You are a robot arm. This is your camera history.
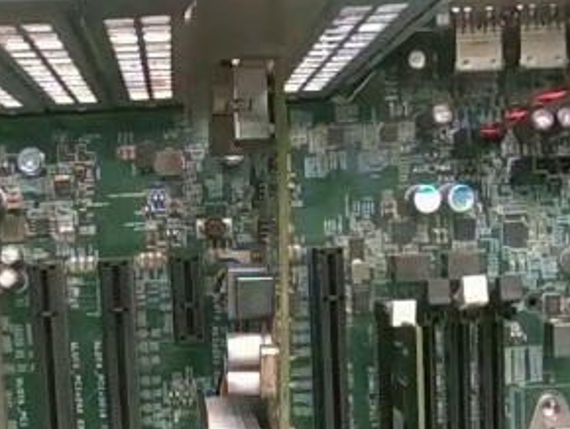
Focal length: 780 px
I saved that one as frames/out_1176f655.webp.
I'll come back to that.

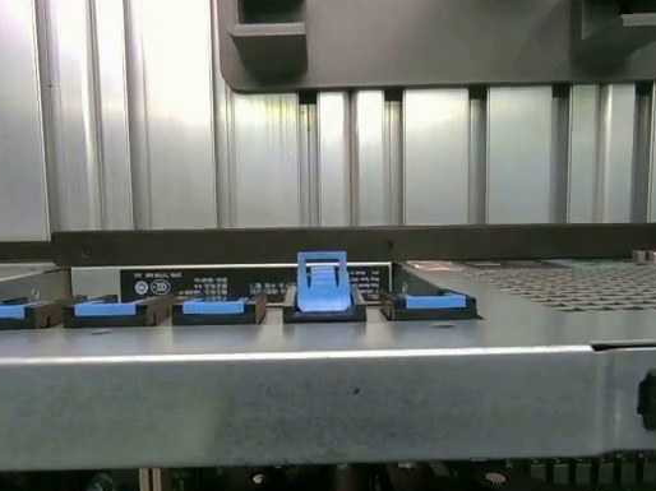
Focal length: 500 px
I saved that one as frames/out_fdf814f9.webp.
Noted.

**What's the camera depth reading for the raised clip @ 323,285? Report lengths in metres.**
0.104 m

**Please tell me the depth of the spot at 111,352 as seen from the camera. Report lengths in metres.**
0.073 m

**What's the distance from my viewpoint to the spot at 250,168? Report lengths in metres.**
0.237 m

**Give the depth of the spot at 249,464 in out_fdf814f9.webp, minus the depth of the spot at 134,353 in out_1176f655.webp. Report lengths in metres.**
-0.148 m

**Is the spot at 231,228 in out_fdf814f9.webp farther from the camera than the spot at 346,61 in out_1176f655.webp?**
yes

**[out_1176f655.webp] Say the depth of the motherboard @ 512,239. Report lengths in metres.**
0.242 m

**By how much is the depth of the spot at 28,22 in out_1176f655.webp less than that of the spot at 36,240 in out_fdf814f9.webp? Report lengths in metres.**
0.103 m

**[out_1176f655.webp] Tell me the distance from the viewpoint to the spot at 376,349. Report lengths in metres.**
0.235 m

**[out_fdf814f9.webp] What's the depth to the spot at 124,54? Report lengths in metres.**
0.234 m

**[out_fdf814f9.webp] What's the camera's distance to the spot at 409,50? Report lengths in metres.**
0.234 m

